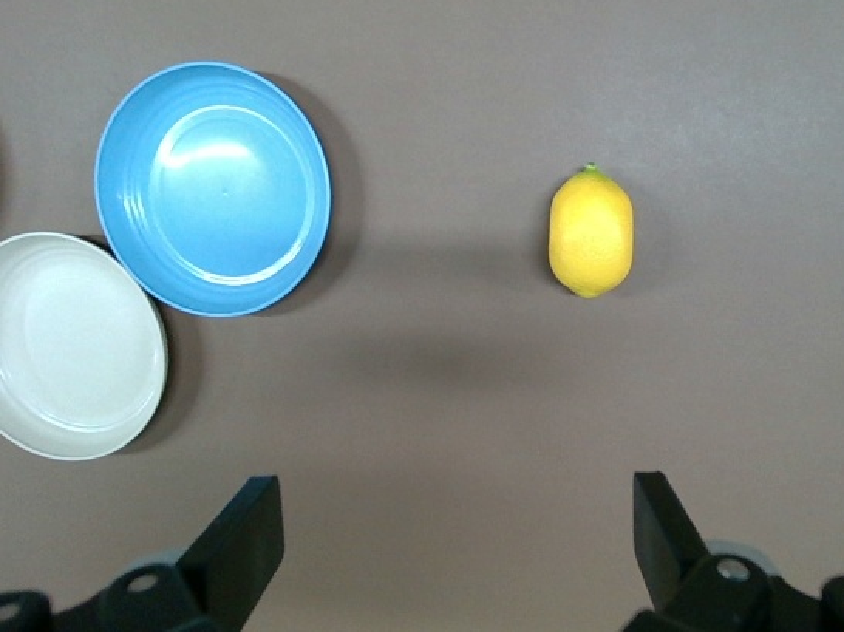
how do i move the hand so it points straight at the blue plate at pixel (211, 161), left/right and up/down
Report lengths in centimetres.
Answer: 21.5 to the left; 10.4 up
How far do the arm's fingertips sit from the lemon? Report lengths in centimetres. Number only.
Answer: 25.9
How far must you still advance to be level with the blue plate? Report lengths in centimetres. Number only.
Answer: 32.7
